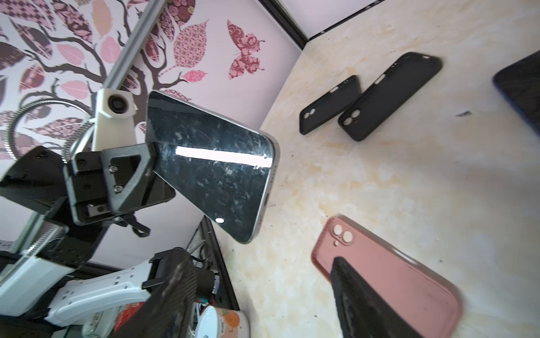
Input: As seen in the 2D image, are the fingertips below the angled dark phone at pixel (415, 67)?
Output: Yes.
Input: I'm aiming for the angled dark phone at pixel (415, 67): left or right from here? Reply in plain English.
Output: Horizontally, the angled dark phone at pixel (415, 67) is offset from the gripper to the right.
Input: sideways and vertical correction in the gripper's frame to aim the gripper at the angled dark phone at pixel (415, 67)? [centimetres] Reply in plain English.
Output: To line the gripper up with the angled dark phone at pixel (415, 67) in its own frame, it should move 24.0 centimetres right and 7.6 centimetres up.
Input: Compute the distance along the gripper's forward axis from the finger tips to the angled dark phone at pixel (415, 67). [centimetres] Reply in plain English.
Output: The forward offset of the angled dark phone at pixel (415, 67) from the gripper's fingertips along the tool axis is 25.6 centimetres.
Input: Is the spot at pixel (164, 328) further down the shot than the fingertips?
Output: Yes.
